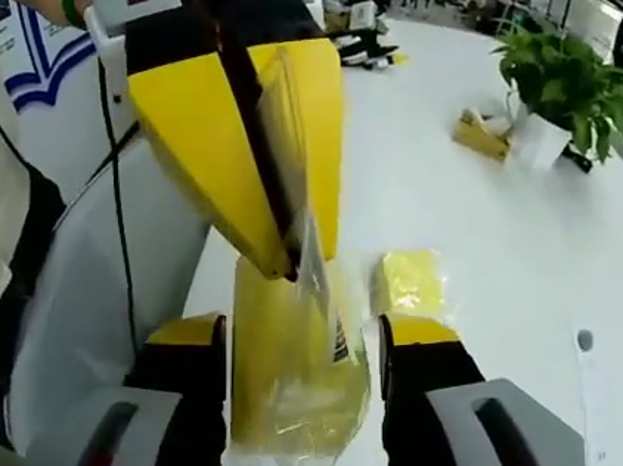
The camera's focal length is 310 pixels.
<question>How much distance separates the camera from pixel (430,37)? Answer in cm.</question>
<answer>That's 119 cm.</answer>
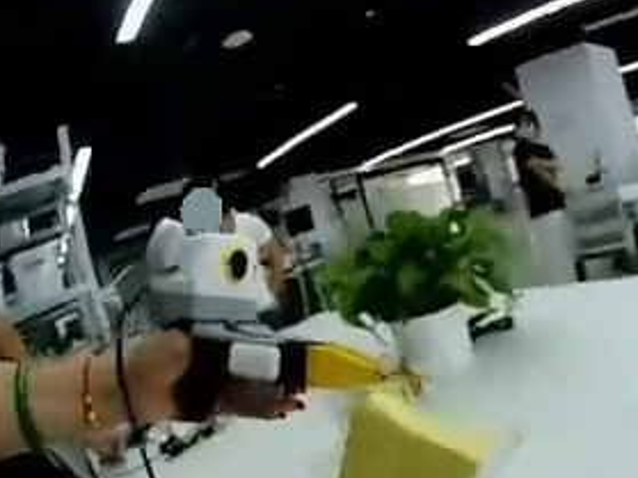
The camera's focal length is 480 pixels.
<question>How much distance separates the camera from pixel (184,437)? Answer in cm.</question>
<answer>That's 99 cm.</answer>
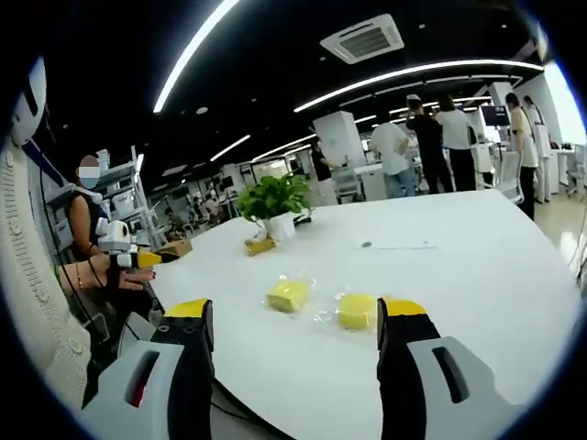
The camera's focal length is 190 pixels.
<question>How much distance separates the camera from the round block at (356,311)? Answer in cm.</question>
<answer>That's 32 cm.</answer>
